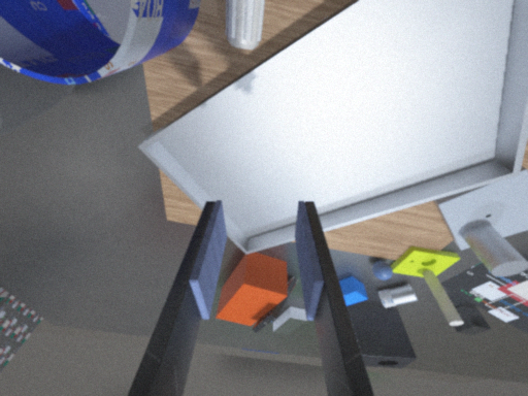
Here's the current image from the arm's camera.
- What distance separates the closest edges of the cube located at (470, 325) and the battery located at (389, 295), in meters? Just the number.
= 0.12
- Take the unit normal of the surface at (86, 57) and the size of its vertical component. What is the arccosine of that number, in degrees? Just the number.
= 89
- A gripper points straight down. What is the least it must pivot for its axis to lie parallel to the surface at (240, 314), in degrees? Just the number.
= 90
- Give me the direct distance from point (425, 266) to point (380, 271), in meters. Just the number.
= 0.07
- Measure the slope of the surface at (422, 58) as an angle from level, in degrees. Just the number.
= 0
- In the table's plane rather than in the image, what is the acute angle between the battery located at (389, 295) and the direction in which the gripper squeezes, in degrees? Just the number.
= 39
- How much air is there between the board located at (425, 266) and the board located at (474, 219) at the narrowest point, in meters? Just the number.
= 0.02
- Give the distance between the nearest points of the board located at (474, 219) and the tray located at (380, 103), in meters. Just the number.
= 0.01
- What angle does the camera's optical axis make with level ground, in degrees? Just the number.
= 49
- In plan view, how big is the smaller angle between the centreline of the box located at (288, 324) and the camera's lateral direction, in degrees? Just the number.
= 71
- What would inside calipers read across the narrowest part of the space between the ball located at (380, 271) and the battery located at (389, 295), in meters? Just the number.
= 0.07
